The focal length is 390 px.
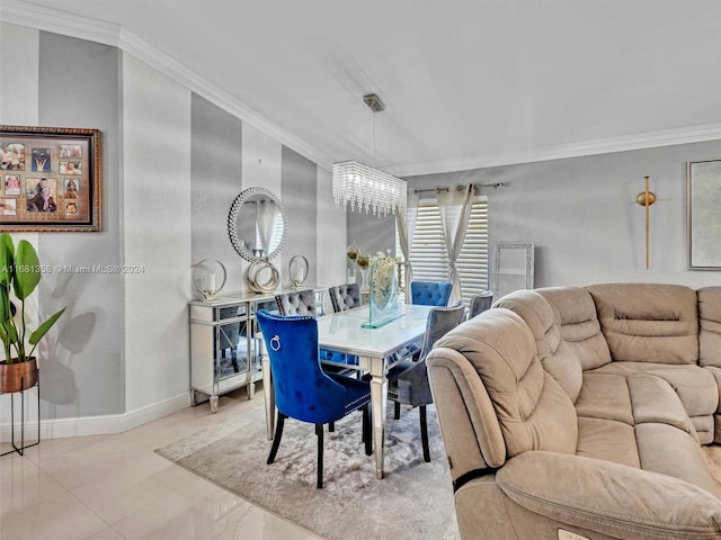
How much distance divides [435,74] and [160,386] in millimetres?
3459

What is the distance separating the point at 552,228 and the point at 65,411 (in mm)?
4878

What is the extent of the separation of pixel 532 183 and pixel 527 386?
11.2 feet

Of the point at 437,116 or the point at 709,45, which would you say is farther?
the point at 437,116

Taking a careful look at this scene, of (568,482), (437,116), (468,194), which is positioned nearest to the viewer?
(568,482)

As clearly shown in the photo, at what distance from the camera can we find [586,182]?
421 cm

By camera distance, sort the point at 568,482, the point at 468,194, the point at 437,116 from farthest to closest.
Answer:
1. the point at 468,194
2. the point at 437,116
3. the point at 568,482

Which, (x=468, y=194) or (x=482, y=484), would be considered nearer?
(x=482, y=484)

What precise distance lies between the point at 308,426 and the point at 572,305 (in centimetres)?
226

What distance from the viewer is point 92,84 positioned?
2.92 meters

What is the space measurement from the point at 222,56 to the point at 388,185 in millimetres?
1770

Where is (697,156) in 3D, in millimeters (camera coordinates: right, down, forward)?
(3240, -1087, 3732)

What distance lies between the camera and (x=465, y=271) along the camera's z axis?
4.96 m

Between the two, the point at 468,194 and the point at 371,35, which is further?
the point at 468,194

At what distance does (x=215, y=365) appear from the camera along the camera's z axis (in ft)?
11.1

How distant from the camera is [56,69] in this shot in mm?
2834

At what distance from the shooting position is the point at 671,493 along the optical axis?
3.66 feet

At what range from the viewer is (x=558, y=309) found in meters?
2.91

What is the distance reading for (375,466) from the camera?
94.0 inches

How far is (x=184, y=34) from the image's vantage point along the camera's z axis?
9.73 feet

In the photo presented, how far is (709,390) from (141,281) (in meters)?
4.14

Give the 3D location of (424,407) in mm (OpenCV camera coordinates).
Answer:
(423, 916, 2580)

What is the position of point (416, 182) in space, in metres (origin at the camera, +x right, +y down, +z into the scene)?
(0.75, -1.18, 5.25)
